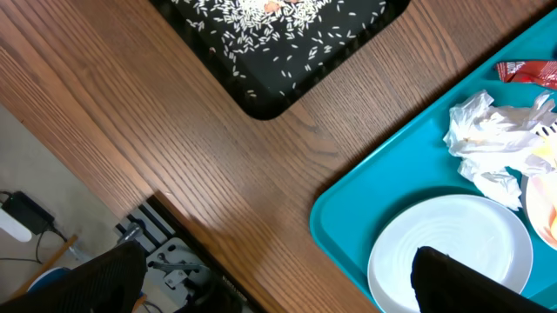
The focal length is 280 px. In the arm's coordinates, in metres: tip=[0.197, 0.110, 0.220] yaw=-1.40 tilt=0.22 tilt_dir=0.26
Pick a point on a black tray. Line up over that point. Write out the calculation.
Black tray: at (250, 76)
Going straight down, the gripper lands at: (282, 138)
Gap right in the image ≈ -0.035 m
Gap up in the image ≈ 0.067 m
Image right, in the arm's axes = (cos(yaw), sin(yaw)) = (cos(-1.40), sin(-1.40)) = (0.170, -0.985)
Image up, in the arm's axes = (-sin(yaw), cos(yaw)) = (0.985, 0.170)
Move = gap right × image right + gap up × image up = -0.035 × (0.170, -0.985) + 0.067 × (0.985, 0.170) = (0.060, 0.046) m
New position = tip + move = (0.197, 0.110) + (0.060, 0.046) = (0.257, 0.156) m
Length of the move = √(0.060² + 0.046²) = 0.076 m
Already lined up (within 0.02 m)? 0.076 ≥ 0.02, so no
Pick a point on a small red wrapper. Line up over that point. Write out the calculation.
Small red wrapper: at (536, 72)
Going straight down, the gripper lands at: (282, 138)
Gap right in the image ≈ 0.252 m
Gap up in the image ≈ 0.075 m
Image right, in the arm's axes = (cos(yaw), sin(yaw)) = (cos(-1.40), sin(-1.40)) = (0.170, -0.985)
Image up, in the arm's axes = (-sin(yaw), cos(yaw)) = (0.985, 0.170)
Move = gap right × image right + gap up × image up = 0.252 × (0.170, -0.985) + 0.075 × (0.985, 0.170) = (0.117, -0.235) m
New position = tip + move = (0.197, 0.110) + (0.117, -0.235) = (0.314, -0.125) m
Length of the move = √(0.117² + (-0.235)²) = 0.263 m
Already lined up (within 0.02 m)? 0.263 ≥ 0.02, so no
